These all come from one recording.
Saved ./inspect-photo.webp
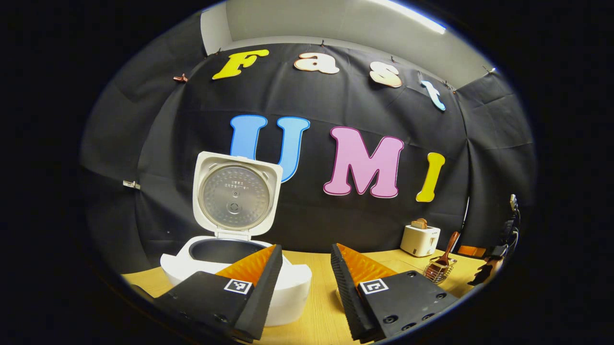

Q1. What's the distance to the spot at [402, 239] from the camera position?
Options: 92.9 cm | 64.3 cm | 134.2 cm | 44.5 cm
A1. 64.3 cm

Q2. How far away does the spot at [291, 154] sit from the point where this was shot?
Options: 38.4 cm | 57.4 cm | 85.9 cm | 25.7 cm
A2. 57.4 cm

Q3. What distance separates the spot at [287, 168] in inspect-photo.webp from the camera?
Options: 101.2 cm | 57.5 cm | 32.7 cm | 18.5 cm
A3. 57.5 cm

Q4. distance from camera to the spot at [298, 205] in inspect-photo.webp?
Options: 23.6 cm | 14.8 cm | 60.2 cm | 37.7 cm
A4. 60.2 cm

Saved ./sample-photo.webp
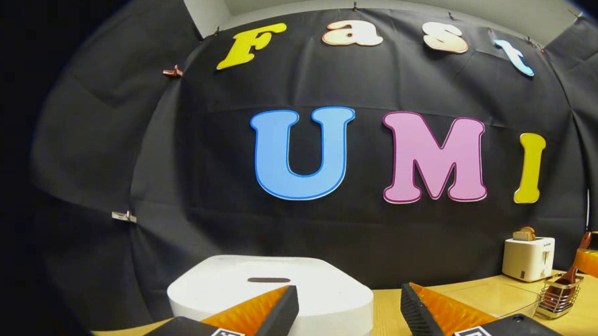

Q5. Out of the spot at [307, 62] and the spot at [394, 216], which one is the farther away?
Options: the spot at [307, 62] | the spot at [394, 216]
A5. the spot at [307, 62]

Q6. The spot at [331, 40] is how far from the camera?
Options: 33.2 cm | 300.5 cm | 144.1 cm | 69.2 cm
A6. 69.2 cm

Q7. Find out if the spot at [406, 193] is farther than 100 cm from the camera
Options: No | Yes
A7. No

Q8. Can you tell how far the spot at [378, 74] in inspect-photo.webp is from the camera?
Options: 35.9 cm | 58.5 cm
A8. 58.5 cm

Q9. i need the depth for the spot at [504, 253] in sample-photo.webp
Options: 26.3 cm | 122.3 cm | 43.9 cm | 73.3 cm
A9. 43.9 cm

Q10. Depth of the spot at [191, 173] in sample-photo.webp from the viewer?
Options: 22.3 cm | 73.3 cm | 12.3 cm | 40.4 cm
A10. 73.3 cm

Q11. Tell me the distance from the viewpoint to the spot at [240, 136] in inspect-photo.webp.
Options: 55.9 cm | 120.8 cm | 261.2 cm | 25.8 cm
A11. 55.9 cm

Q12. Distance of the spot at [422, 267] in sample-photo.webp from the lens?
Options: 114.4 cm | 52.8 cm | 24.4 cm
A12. 52.8 cm

